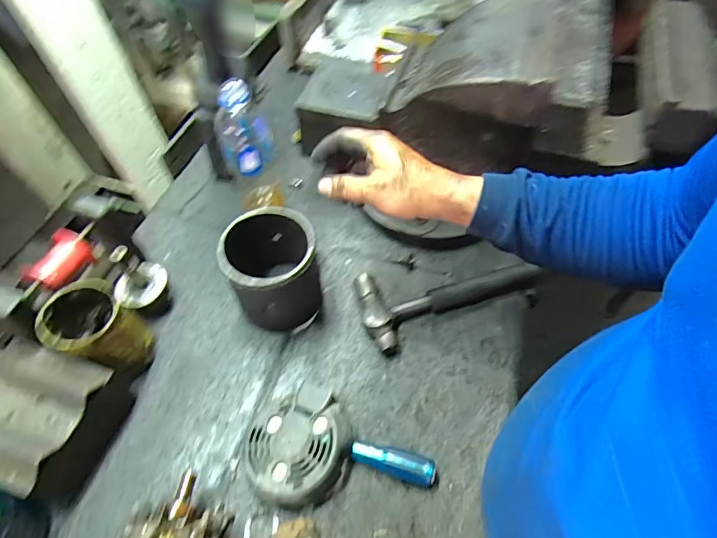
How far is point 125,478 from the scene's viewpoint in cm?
48.8

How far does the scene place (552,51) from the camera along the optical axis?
1.424 feet

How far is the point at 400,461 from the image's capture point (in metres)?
0.47

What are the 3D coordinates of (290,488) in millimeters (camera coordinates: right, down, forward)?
(-66, 217, 437)

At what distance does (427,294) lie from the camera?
0.57 meters

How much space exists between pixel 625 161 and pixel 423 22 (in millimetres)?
537

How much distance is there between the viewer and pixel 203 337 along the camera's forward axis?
57.2cm

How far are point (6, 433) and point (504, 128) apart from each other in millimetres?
581

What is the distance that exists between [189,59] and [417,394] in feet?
2.81

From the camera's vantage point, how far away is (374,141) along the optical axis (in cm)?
43.0

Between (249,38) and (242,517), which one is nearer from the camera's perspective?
(242,517)

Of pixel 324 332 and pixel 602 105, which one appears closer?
pixel 324 332

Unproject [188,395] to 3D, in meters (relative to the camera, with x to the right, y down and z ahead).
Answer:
(-0.202, 0.151, 0.530)

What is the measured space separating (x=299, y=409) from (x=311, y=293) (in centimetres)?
13.9

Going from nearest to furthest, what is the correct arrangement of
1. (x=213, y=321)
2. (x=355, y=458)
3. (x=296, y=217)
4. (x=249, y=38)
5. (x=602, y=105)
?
(x=355, y=458)
(x=296, y=217)
(x=213, y=321)
(x=602, y=105)
(x=249, y=38)

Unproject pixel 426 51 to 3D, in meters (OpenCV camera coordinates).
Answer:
(0.090, -0.285, 0.573)

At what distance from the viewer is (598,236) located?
38.6 cm

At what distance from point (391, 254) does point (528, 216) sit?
9.97 inches

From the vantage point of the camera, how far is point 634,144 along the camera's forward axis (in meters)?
0.52

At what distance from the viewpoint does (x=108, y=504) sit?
18.63 inches

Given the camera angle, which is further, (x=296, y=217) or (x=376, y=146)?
(x=296, y=217)

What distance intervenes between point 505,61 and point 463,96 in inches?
2.02

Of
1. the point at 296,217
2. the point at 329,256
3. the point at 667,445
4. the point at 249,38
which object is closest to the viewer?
the point at 667,445
